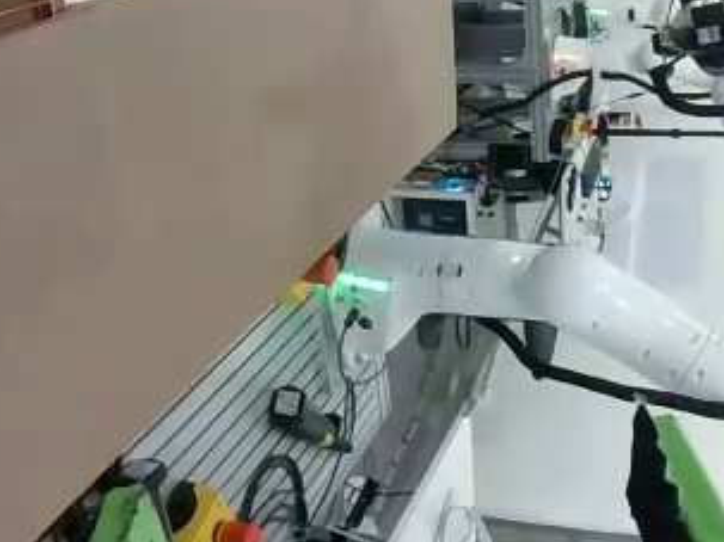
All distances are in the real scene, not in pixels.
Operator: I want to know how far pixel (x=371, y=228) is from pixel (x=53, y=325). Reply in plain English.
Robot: The 3D distance between pixel (x=371, y=228) and pixel (x=53, y=325) comes to 75cm.
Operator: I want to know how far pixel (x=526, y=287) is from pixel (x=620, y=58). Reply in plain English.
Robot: The 3D distance between pixel (x=526, y=287) and pixel (x=620, y=58) comes to 193cm.
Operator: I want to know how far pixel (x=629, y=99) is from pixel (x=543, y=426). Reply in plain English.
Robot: The 3D distance between pixel (x=629, y=99) and pixel (x=543, y=426) comes to 184cm.
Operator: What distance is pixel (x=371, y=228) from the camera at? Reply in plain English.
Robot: The z-distance from the camera to pixel (x=371, y=228) is 125cm.
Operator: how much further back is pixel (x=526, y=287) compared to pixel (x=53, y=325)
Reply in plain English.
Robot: Seen from the camera, pixel (x=526, y=287) lies further off than pixel (x=53, y=325) by about 60cm.
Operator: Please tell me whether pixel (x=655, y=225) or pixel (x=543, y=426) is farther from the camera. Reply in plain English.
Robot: Of pixel (x=655, y=225) and pixel (x=543, y=426), the one sitting further away is pixel (x=543, y=426).
